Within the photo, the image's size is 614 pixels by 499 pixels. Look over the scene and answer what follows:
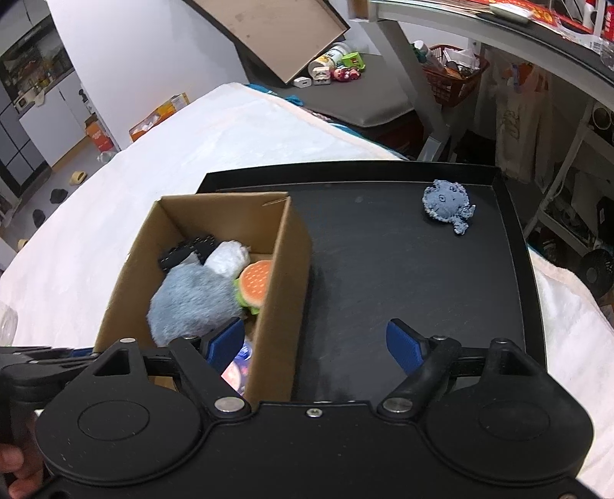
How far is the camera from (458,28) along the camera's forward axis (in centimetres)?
19.5

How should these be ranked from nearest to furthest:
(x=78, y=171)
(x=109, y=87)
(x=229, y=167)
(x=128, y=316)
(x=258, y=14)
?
1. (x=128, y=316)
2. (x=229, y=167)
3. (x=258, y=14)
4. (x=109, y=87)
5. (x=78, y=171)

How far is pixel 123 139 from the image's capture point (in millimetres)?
1172

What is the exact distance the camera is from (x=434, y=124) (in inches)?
21.02

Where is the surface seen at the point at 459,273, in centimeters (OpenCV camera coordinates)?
(14.5, 2.0, 26.1)

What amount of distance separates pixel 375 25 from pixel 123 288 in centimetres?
41.3

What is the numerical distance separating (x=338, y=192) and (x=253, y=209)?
13.1 centimetres

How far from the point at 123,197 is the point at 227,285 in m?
0.380

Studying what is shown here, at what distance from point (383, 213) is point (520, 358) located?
255 mm

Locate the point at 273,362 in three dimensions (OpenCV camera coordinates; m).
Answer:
(-0.029, 0.076, 0.187)

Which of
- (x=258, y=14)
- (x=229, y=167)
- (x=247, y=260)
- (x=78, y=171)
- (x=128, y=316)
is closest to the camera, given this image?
(x=128, y=316)

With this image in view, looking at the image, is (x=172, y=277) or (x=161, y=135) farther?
(x=161, y=135)

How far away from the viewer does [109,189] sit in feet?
1.548

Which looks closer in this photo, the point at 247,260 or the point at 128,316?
the point at 128,316

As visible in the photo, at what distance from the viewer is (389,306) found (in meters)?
0.257

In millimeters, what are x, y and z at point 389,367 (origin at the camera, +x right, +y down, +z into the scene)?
(64, 98, 228)

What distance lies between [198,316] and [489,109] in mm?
791

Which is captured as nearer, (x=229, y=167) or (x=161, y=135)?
(x=229, y=167)

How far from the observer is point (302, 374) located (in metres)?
0.236

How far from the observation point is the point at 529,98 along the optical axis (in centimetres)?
35.9

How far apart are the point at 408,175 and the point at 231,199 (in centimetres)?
20.9

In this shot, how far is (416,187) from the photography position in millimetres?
326

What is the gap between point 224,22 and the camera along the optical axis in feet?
1.584
